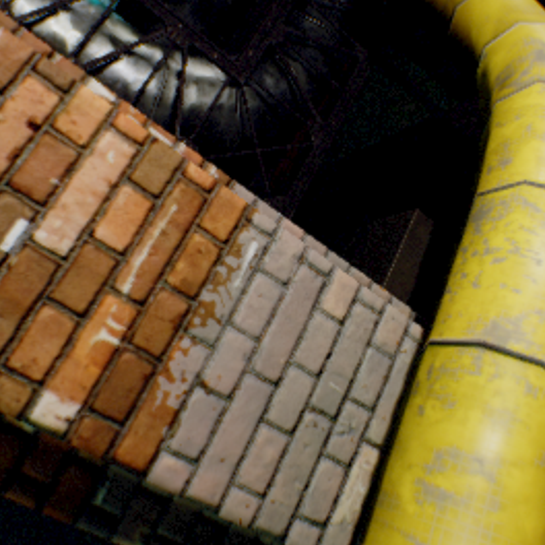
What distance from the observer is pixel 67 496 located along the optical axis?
1650 mm

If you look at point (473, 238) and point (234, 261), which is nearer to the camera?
point (234, 261)

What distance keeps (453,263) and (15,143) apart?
1.12 metres

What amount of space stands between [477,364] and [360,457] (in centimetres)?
41

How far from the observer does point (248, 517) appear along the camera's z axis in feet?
5.06

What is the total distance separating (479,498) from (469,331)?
381 millimetres

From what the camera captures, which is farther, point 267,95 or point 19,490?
point 267,95

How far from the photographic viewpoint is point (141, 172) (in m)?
1.51

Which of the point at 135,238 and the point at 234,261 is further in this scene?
the point at 234,261

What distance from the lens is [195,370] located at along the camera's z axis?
152 centimetres

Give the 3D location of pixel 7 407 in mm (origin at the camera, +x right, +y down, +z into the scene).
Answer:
(-503, 258, 1345)

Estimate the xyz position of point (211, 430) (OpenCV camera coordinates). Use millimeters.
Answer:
(-130, 353, 1523)

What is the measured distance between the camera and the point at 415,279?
8.33 ft

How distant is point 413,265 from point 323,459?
1.11 m

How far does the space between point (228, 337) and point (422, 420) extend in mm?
488

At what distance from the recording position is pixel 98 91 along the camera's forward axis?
5.83 ft

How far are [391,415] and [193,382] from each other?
1.84 ft

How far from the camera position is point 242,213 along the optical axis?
1.61 m

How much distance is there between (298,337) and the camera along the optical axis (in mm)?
1646

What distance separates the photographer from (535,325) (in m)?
1.51

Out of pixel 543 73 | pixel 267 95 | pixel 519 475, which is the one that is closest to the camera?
pixel 519 475

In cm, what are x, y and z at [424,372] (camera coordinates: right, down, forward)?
(37, 24, 158)

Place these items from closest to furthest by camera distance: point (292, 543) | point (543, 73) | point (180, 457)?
point (180, 457), point (292, 543), point (543, 73)
